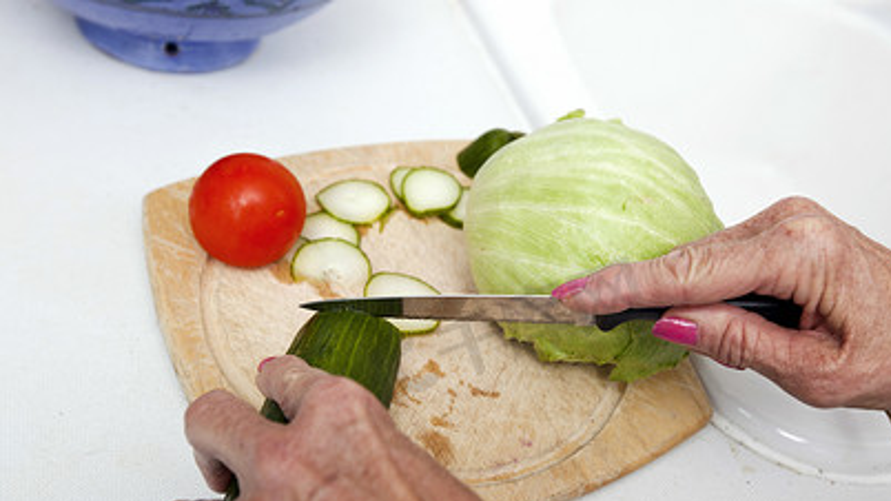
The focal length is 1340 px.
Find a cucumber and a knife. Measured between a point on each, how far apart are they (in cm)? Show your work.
Cucumber: pixel (349, 353), depth ≈ 57.6 cm
Knife: pixel (533, 311), depth ≈ 58.8 cm
Offset in the image plane ≈ 8.2 cm
Depth offset = 58.8 - 57.6 = 1.2 cm
Total distance = sqrt(offset in the image plane^2 + depth offset^2) = sqrt(8.2^2 + 1.2^2) = 8.3 cm
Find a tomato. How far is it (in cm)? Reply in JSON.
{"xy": [247, 209], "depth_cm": 61.4}
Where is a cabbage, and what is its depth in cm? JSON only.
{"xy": [584, 229], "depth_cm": 61.7}
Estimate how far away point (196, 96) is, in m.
0.739
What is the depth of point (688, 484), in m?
0.616
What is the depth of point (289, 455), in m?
0.463
